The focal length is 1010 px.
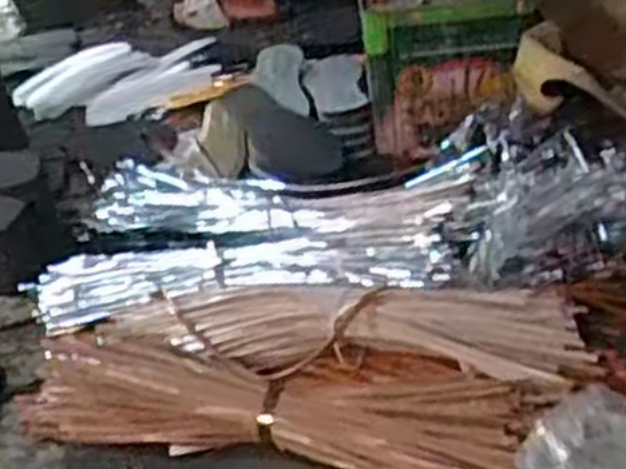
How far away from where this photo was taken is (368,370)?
1.045 m

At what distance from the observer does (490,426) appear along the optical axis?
95.4cm

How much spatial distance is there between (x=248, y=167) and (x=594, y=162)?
0.568m

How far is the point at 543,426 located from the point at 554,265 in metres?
0.252

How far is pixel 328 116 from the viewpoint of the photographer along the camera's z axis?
1.446 metres

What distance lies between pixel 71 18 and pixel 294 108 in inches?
28.90

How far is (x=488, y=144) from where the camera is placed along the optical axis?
122.2 centimetres

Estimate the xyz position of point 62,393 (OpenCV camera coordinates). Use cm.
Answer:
(-25.9, 16.4, 103.7)

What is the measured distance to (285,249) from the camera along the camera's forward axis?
1180 millimetres

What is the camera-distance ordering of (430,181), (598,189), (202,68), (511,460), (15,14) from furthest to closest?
(15,14) > (202,68) > (430,181) > (598,189) > (511,460)

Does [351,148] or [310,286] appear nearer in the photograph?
[310,286]

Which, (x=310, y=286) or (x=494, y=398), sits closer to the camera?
(x=494, y=398)

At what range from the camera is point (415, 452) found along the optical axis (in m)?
0.960

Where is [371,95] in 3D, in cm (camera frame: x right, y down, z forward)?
(7.9, -19.1, 139.1)

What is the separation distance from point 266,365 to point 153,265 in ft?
0.838

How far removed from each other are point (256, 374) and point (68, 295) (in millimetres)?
311

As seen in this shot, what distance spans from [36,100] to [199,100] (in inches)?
11.41

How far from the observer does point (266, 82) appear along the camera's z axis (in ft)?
4.981

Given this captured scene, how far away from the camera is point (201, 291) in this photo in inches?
45.09

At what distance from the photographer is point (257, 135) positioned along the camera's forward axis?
1.494 meters

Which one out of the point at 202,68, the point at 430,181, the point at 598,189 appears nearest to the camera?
the point at 598,189

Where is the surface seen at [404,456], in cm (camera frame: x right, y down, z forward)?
(8.6, 20.9, 96.2)

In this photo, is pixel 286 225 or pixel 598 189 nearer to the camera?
pixel 598 189
